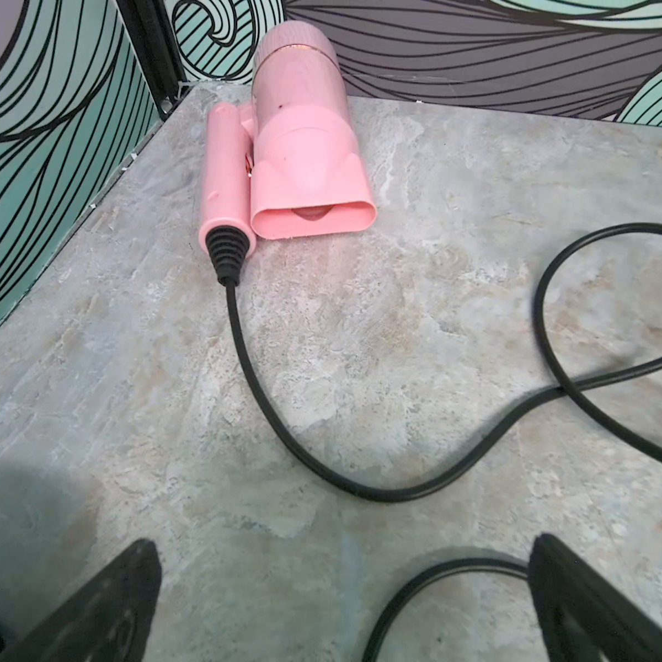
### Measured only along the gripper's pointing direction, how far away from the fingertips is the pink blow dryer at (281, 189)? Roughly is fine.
160 millimeters or so.

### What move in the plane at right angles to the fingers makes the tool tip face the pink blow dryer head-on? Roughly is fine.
34 millimeters left and 63 millimeters up, roughly.

